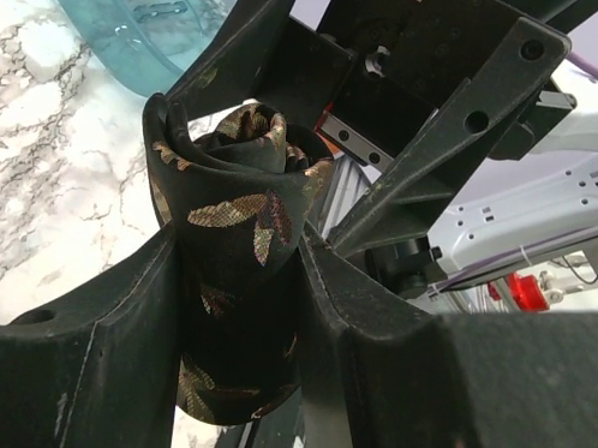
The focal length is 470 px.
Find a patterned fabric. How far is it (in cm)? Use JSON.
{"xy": [238, 191], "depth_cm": 10.4}
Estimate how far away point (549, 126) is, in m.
0.318
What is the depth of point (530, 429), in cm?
2.9
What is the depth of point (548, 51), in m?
0.173
